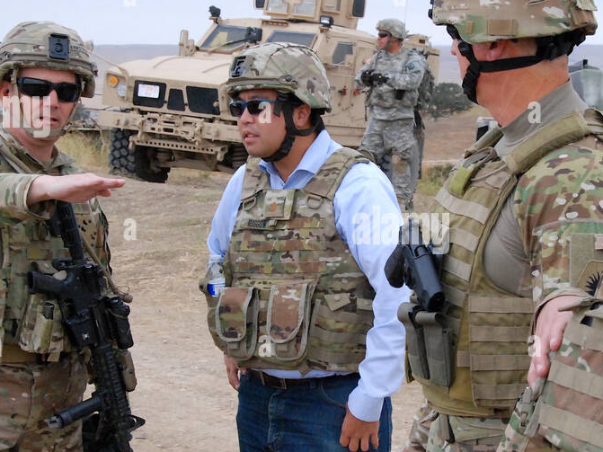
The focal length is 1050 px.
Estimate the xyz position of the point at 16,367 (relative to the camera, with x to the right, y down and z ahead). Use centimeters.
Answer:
(-96, 48, 367)

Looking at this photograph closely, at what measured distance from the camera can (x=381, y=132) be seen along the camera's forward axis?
1397 cm

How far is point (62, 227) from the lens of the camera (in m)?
3.79

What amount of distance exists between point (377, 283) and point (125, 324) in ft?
3.01

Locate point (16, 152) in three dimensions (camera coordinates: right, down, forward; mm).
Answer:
(-999, -257, 3837)

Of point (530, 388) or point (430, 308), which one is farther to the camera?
point (430, 308)

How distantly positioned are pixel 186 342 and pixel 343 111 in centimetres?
843

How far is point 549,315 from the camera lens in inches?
78.1

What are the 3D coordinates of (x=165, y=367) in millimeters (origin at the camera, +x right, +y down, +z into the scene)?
(-1002, 1048, 7896)

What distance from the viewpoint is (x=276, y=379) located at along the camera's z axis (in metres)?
3.66

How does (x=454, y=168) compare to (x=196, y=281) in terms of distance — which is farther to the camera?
(x=196, y=281)

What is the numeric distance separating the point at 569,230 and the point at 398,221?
1.32 m

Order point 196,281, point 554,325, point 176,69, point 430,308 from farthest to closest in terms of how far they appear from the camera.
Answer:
point 176,69 > point 196,281 > point 430,308 > point 554,325

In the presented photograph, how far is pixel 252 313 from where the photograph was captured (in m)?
3.62

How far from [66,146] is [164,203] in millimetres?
5821

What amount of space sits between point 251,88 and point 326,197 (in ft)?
1.64

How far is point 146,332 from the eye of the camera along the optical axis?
8840 millimetres

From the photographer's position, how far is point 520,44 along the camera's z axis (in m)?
2.62

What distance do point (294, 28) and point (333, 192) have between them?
1337cm

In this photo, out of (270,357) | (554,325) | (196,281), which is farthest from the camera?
(196,281)

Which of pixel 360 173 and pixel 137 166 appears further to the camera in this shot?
pixel 137 166

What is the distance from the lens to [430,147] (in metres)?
35.2

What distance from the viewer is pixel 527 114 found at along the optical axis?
2615 mm
